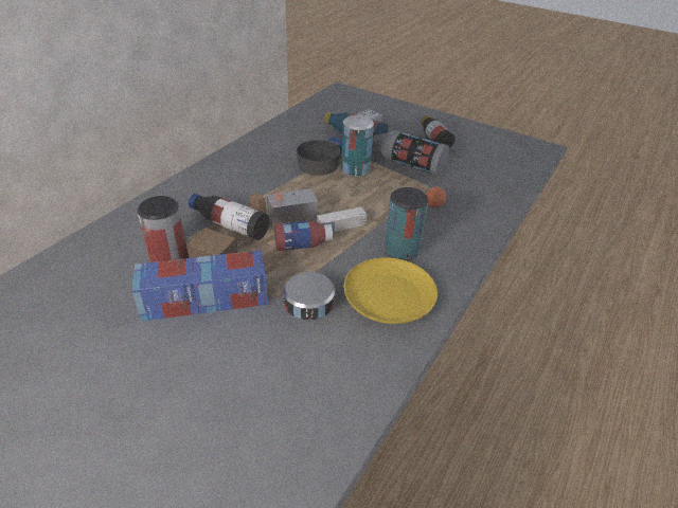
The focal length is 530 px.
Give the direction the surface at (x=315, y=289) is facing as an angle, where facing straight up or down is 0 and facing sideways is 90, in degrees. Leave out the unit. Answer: 0
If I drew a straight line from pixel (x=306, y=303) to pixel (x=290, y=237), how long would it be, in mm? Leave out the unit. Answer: 165
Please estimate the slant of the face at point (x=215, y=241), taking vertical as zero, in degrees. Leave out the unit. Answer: 90
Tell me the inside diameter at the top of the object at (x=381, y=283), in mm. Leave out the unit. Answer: 153
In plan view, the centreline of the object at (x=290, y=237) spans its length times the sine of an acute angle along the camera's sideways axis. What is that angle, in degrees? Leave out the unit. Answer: 77
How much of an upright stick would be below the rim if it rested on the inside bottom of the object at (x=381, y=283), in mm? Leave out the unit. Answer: 18
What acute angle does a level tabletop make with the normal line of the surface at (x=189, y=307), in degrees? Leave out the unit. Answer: 0
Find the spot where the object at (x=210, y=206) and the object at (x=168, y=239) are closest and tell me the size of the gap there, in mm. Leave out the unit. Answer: 83
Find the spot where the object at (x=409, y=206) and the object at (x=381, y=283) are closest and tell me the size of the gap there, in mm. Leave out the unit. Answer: 17
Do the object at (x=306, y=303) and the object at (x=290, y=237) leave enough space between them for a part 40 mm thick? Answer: yes
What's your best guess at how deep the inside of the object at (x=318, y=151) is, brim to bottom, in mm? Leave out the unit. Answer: 33
